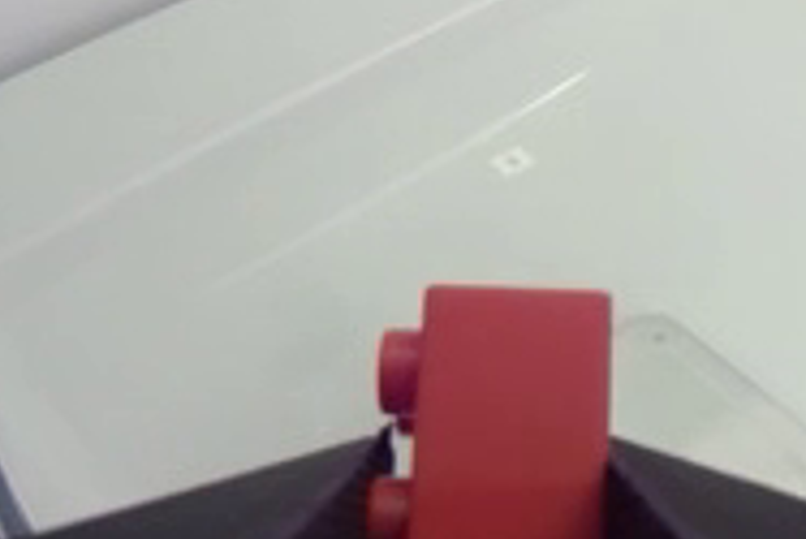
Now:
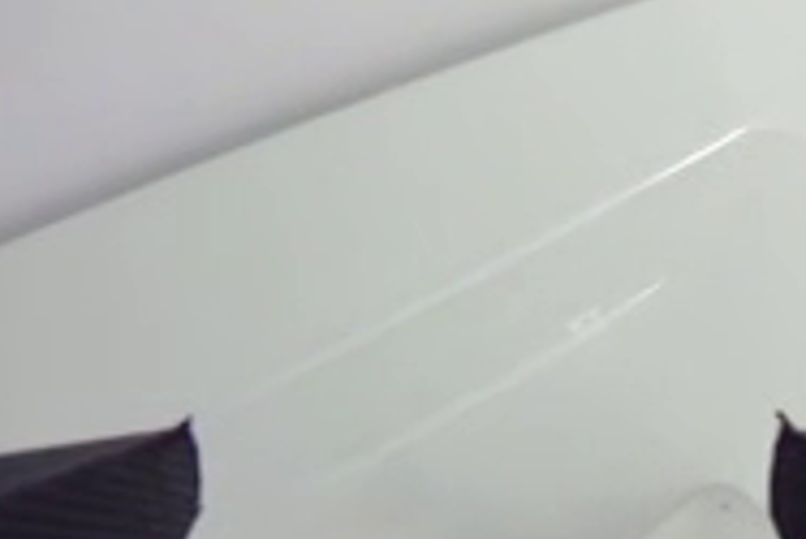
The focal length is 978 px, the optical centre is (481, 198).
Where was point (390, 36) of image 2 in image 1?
out of view
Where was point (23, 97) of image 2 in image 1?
out of view
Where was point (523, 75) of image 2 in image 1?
out of view
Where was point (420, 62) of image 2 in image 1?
out of view
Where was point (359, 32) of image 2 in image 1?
out of view
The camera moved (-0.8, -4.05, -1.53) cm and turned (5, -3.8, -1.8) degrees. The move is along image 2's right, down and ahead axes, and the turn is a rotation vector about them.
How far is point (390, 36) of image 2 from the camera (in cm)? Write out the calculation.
Match in image 1: out of view, so can't triangulate
Depth ≈ 69.7 cm
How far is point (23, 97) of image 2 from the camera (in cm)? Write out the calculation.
Match in image 1: out of view, so can't triangulate
Depth ≈ 56.7 cm
